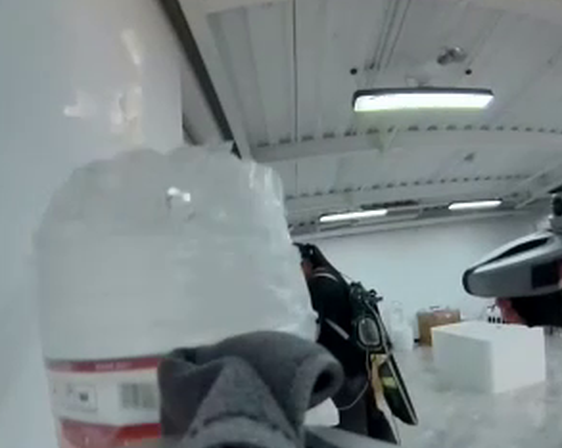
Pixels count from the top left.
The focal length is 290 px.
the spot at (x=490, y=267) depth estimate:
21 cm
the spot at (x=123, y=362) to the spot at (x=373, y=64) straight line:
252 cm
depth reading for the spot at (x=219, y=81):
186 cm
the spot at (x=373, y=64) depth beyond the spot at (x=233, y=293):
194 cm
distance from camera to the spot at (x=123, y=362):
15 cm
